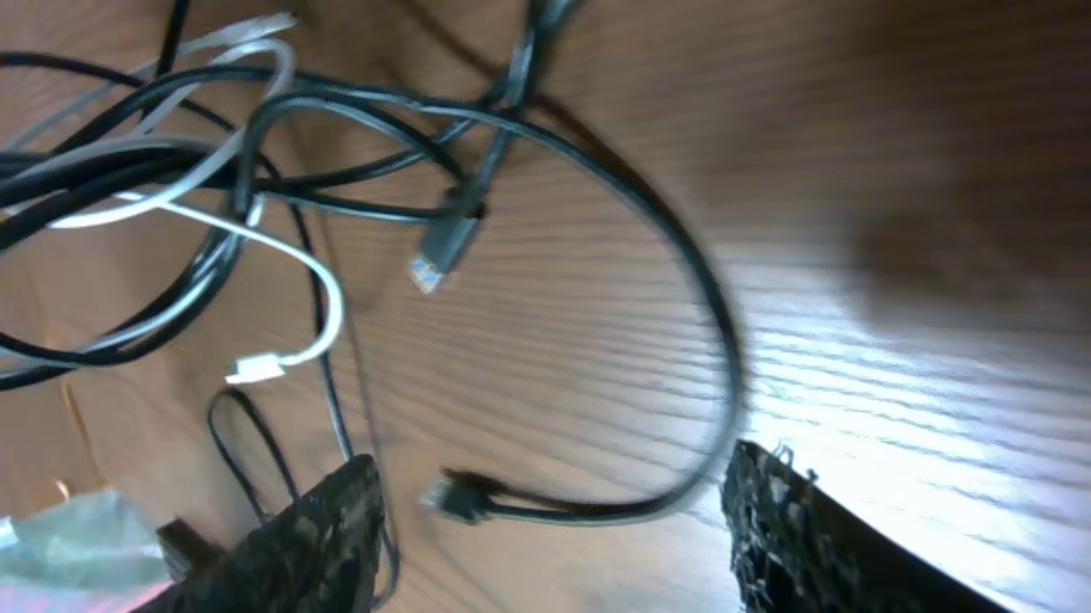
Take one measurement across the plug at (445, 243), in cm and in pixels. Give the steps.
Physical size: about 1.6 cm
Endpoints: (424, 232), (465, 254)
Size in pixels = sqrt((465 - 424)^2 + (254 - 232)^2) = 47 px
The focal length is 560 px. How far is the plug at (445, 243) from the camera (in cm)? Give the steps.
Depth = focal length * physical size / size in pixels = 560 * 1.6 / 47 = 19.1 cm
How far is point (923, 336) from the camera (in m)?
0.108
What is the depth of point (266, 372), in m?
0.296
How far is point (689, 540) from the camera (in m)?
0.157
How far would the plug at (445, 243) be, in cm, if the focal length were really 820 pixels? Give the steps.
Depth = focal length * physical size / size in pixels = 820 * 1.6 / 47 = 27.9 cm
